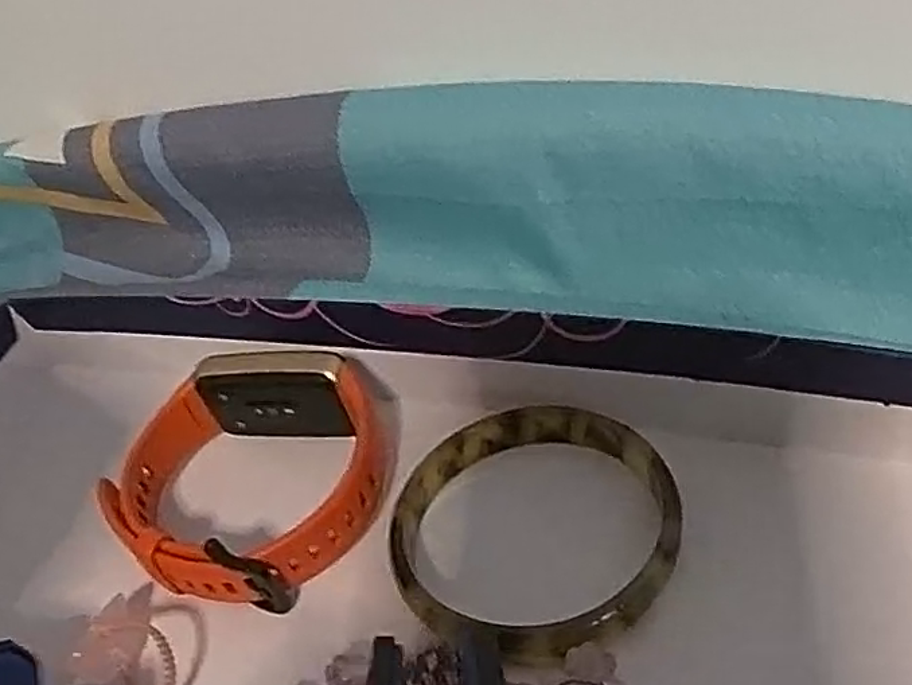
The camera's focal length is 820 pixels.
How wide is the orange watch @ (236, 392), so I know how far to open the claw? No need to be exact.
~7 centimeters
